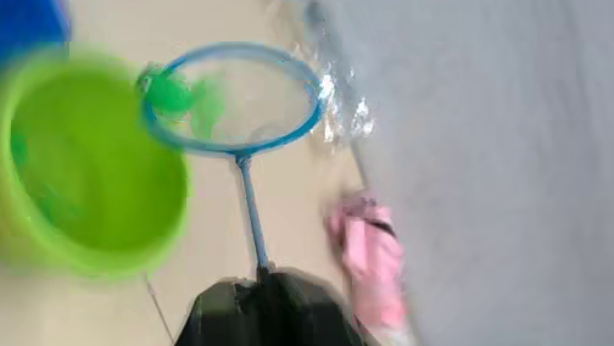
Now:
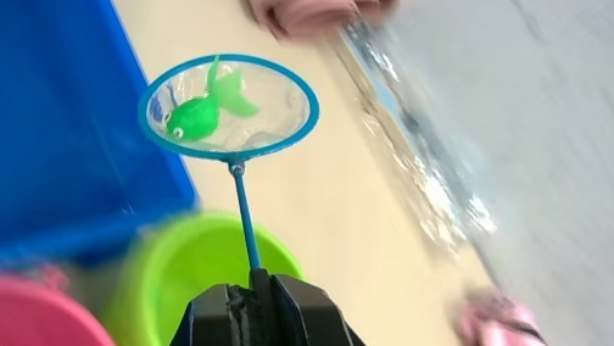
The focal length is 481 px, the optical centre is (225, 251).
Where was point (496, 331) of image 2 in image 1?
[359, 227]
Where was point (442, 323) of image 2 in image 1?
[315, 216]
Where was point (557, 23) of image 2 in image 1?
out of view
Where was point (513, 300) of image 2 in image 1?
[378, 202]
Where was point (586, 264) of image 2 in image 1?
[442, 175]
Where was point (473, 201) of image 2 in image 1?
[359, 104]
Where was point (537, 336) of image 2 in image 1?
[392, 234]
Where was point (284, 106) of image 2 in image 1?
moved
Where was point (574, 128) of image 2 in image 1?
[456, 44]
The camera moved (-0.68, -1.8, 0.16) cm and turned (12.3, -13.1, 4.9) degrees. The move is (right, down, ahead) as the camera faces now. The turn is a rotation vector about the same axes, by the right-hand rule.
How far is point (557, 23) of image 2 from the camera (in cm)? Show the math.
Match in image 1: out of view, so can't triangulate
Depth ≈ 48.7 cm
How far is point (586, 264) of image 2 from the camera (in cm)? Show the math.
Match in image 1: (442, 175)
Lens distortion: too large to triangulate
Depth ≈ 53.1 cm
